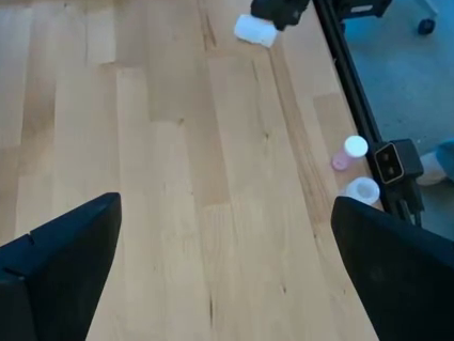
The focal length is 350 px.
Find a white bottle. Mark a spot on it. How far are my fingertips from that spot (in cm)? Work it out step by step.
Where the fingertips would meet: pixel (228, 212), depth ≈ 11.0 cm
White bottle: pixel (255, 29), depth ≈ 53.8 cm
Forward = object depth - fingertip depth = 53.8 - 11.0 = 42.8 cm
Right of the fingertips ≈ 8.2 cm
Down from the fingertips ≈ -21.0 cm
Total distance = sqrt(forward^2 + right^2 + down^2) = sqrt(42.8^2 + 8.2^2 + (-21.0)^2) = 48.4 cm
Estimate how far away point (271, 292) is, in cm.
40.3
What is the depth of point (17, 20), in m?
0.58
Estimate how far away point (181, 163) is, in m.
0.47
